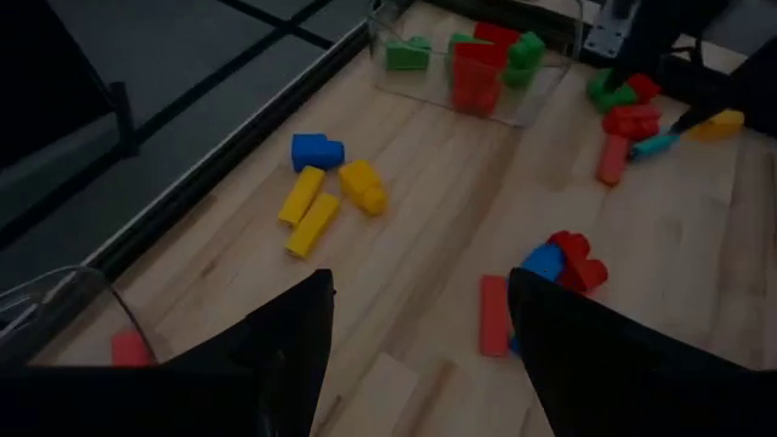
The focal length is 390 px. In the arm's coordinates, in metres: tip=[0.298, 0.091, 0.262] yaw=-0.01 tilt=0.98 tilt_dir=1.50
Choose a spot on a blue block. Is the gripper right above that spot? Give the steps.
Blue block: at (543, 261)
Spot straight below the gripper: (376, 431)
Gap right in the picture ≈ 0.157 m
Gap up in the picture ≈ 0.144 m
Picture right, in the arm's axes = (cos(yaw), sin(yaw)) = (cos(-0.01), sin(-0.01)) = (1.000, -0.010)
Picture up, in the arm's axes = (-sin(yaw), cos(yaw)) = (0.010, 1.000)
Move = gap right × picture right + gap up × picture up = 0.157 × (1.000, -0.010) + 0.144 × (0.010, 1.000) = (0.158, 0.142) m
Target = tip + move = (0.298, 0.091) + (0.158, 0.142) = (0.456, 0.233) m
Distance to move = √(0.158² + 0.142²) = 0.212 m
Lined up (within 0.02 m)? 0.212 ≥ 0.02, so no
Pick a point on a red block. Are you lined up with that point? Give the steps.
Red block: at (494, 321)
Spot straight below the gripper: (376, 431)
Gap right in the picture ≈ 0.107 m
Gap up in the picture ≈ 0.091 m
Picture right, in the arm's axes = (cos(yaw), sin(yaw)) = (cos(-0.01), sin(-0.01)) = (1.000, -0.010)
Picture up, in the arm's axes = (-sin(yaw), cos(yaw)) = (0.010, 1.000)
Move = gap right × picture right + gap up × picture up = 0.107 × (1.000, -0.010) + 0.091 × (0.010, 1.000) = (0.108, 0.090) m
Target = tip + move = (0.298, 0.091) + (0.108, 0.090) = (0.406, 0.181) m
Distance to move = √(0.108² + 0.090²) = 0.141 m
Lined up (within 0.02 m)? 0.141 ≥ 0.02, so no
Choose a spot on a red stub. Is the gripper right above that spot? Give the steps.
Red stub: at (130, 356)
Spot straight below the gripper: (376, 431)
Gap right in the picture ≈ -0.206 m
Gap up in the picture ≈ 0.049 m
Picture right, in the arm's axes = (cos(yaw), sin(yaw)) = (cos(-0.01), sin(-0.01)) = (1.000, -0.010)
Picture up, in the arm's axes = (-sin(yaw), cos(yaw)) = (0.010, 1.000)
Move = gap right × picture right + gap up × picture up = -0.206 × (1.000, -0.010) + 0.049 × (0.010, 1.000) = (-0.206, 0.051) m
Target = tip + move = (0.298, 0.091) + (-0.206, 0.051) = (0.092, 0.142) m
Distance to move = √((-0.206)² + 0.051²) = 0.212 m
Lined up (within 0.02 m)? 0.212 ≥ 0.02, so no
